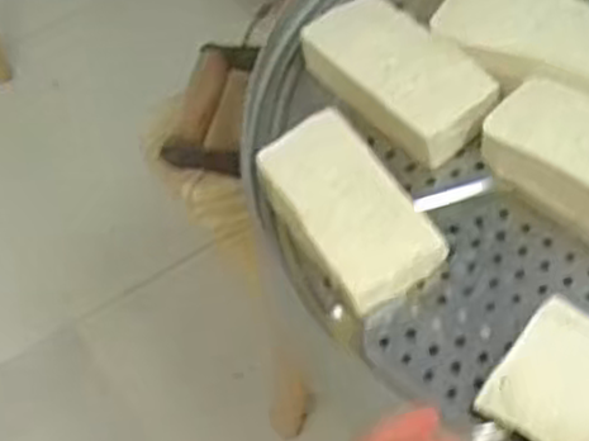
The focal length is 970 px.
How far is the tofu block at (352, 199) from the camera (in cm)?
65.9
